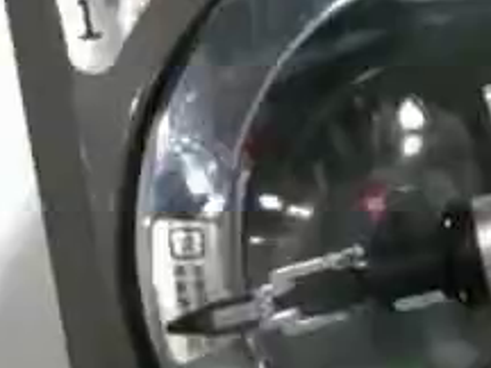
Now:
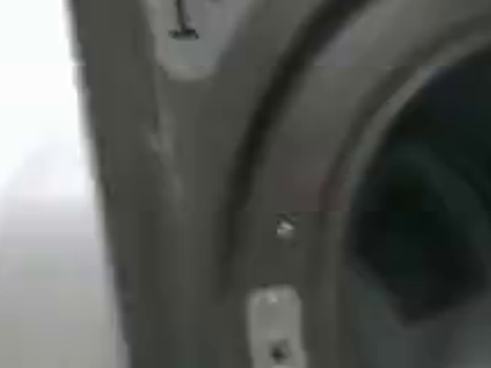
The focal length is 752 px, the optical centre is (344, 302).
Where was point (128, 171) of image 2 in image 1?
[52, 149]
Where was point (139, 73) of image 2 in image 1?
[57, 70]
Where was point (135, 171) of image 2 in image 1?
[57, 148]
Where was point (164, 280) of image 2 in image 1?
[80, 235]
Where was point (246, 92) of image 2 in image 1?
[141, 81]
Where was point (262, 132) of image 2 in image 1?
[157, 114]
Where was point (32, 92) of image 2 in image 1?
hidden
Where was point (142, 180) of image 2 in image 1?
[62, 156]
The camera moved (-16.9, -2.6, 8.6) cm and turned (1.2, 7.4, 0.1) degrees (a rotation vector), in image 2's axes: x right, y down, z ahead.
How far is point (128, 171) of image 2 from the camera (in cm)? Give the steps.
In image 1: (52, 149)
Lens distortion: small
Without the rotation = (52, 149) rotated by (-1.2, -7.4, -0.1) degrees = (-65, 157)
Disparity in x = -65 - 128 = -193 px
Pixels from centre = -65 - 344 = -409 px
Depth = (focal length * move right - pixels from centre * move ahead) / disparity = (752 * (-16.9) - (-409) * 8.6) / (-193) = (-12708.8 - (-3517.4)) / (-193) = -9191.4 / (-193) = 47.6 cm
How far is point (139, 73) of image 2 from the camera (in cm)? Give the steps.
In image 1: (57, 70)
Lens distortion: small
Without the rotation = (57, 70) rotated by (-1.2, -7.4, -0.1) degrees = (-59, 74)
Disparity in x = -59 - 139 = -198 px
Pixels from centre = -59 - 344 = -403 px
Depth = (focal length * move right - pixels from centre * move ahead) / disparity = (752 * (-16.9) - (-403) * 8.6) / (-198) = (-12708.8 - (-3465.8)) / (-198) = -9243 / (-198) = 46.7 cm
